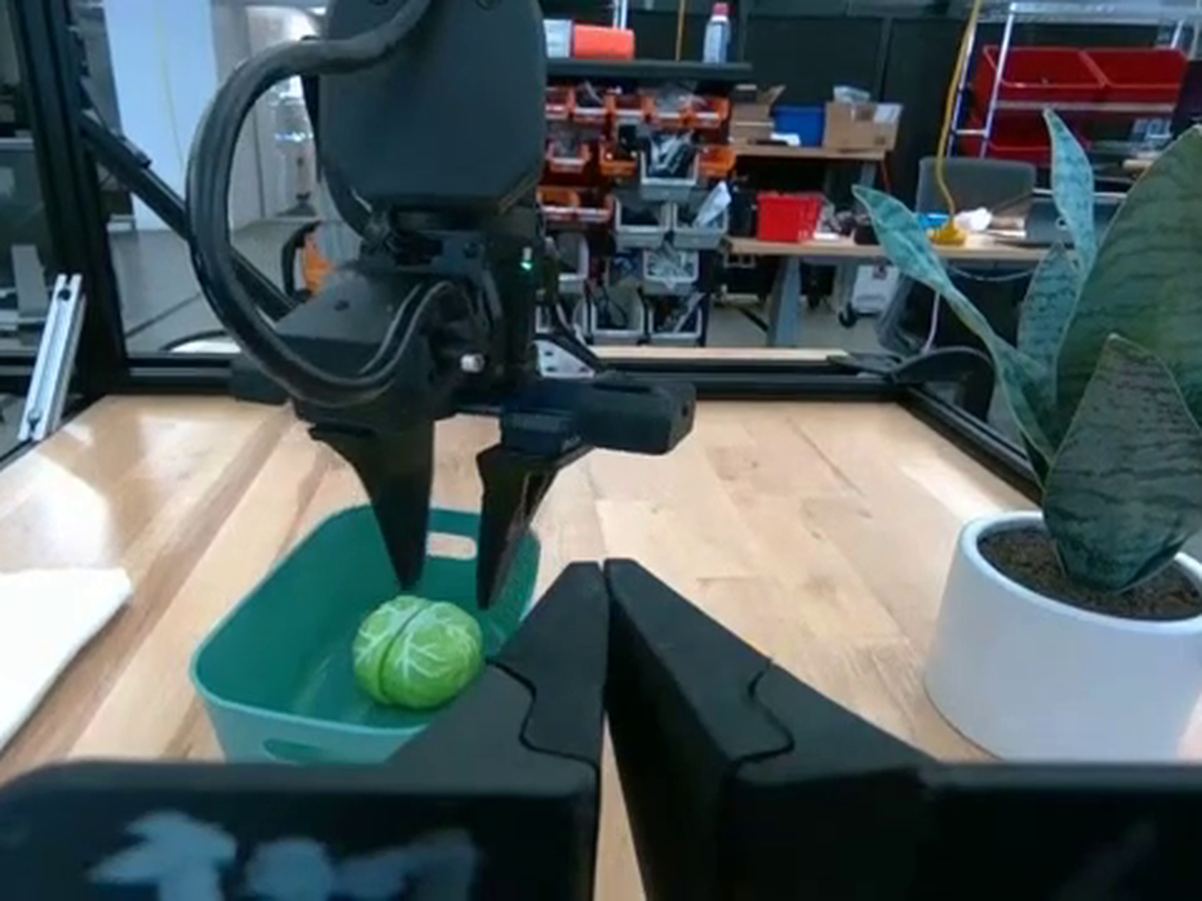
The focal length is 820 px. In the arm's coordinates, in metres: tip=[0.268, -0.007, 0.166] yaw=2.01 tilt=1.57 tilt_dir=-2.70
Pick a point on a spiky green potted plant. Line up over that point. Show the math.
Spiky green potted plant: pixel (1085, 616)
Where the gripper would land: below the picture
Error right in the picture ≈ 0.192 m
Error up in the picture ≈ 0.156 m
Picture right, in the arm's axes = (cos(yaw), sin(yaw)) = (cos(2.01), sin(2.01)) = (-0.425, 0.905)
Picture up, in the arm's axes = (-sin(yaw), cos(yaw)) = (-0.905, -0.425)
Move = error right * picture right + error up * picture up = 0.192 * (-0.425, 0.905) + 0.156 * (-0.905, -0.425) = (-0.223, 0.107) m
Goal = tip + move = (0.268, -0.007) + (-0.223, 0.107) = (0.045, 0.100) m
Distance to move = sqrt((-0.223)^2 + 0.107^2) = 0.247 m
Lined up to begin with (within 0.02 m)? 0.247 >= 0.02, so no
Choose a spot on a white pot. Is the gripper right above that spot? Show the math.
White pot: pixel (1063, 684)
Where the gripper would land: below the picture
Error right in the picture ≈ 0.193 m
Error up in the picture ≈ 0.159 m
Picture right, in the arm's axes = (cos(yaw), sin(yaw)) = (cos(2.01), sin(2.01)) = (-0.425, 0.905)
Picture up, in the arm's axes = (-sin(yaw), cos(yaw)) = (-0.905, -0.425)
Move = error right * picture right + error up * picture up = 0.193 * (-0.425, 0.905) + 0.159 * (-0.905, -0.425) = (-0.226, 0.107) m
Goal = tip + move = (0.268, -0.007) + (-0.226, 0.107) = (0.042, 0.100) m
Distance to move = sqrt((-0.226)^2 + 0.107^2) = 0.250 m
Lined up (within 0.02 m)? 0.250 >= 0.02, so no
